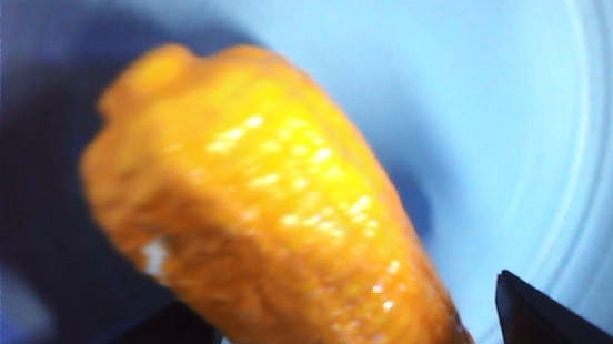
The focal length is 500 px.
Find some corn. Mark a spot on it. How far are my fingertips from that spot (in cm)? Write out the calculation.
Where the fingertips would meet: pixel (367, 287), depth ≈ 12.3 cm
Corn: pixel (277, 232), depth ≈ 8.6 cm
Ahead = object depth - fingertip depth = 8.6 - 12.3 = -3.7 cm
Right of the fingertips ≈ -1.6 cm
Down from the fingertips ≈ -1.8 cm
Straight-line distance = sqrt(ahead^2 + right^2 + down^2) = sqrt((-3.7)^2 + (-1.6)^2 + (-1.8)^2) = 4.4 cm
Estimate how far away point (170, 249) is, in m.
0.084
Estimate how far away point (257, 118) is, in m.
0.082
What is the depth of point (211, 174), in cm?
7.9
